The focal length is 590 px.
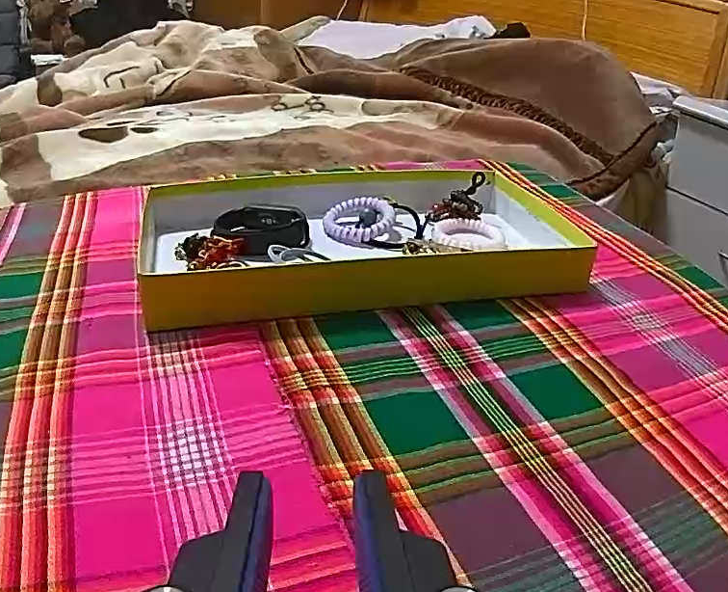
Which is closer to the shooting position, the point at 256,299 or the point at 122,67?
the point at 256,299

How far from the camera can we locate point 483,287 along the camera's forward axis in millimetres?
350

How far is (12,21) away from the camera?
197.0 cm

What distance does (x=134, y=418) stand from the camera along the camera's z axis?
23.9 cm

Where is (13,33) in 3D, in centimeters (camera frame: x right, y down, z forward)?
(-143.9, -113.9, 199.6)

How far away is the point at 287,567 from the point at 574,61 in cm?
103.7

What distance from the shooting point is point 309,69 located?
1483mm

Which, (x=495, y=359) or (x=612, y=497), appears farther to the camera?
(x=495, y=359)

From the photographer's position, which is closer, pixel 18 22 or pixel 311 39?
pixel 311 39

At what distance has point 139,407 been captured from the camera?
0.246 metres

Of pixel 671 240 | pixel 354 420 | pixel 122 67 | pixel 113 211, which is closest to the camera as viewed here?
pixel 354 420

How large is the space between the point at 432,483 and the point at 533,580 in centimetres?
5.7

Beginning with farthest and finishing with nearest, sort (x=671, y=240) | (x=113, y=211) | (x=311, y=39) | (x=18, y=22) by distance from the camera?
(x=18, y=22), (x=311, y=39), (x=671, y=240), (x=113, y=211)

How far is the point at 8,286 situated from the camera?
33.5cm

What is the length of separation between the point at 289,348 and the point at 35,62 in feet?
7.497

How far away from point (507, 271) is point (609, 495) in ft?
0.532

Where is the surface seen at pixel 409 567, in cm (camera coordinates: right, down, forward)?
(0.8, 4.2, 8.5)

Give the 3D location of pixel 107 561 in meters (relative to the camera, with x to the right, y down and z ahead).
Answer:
(-0.087, 0.090, 0.174)

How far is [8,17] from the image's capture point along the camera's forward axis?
1.955 meters

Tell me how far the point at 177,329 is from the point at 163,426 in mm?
79

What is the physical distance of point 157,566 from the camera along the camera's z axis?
175mm

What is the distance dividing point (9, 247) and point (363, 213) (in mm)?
271

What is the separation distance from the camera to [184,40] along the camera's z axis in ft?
4.583
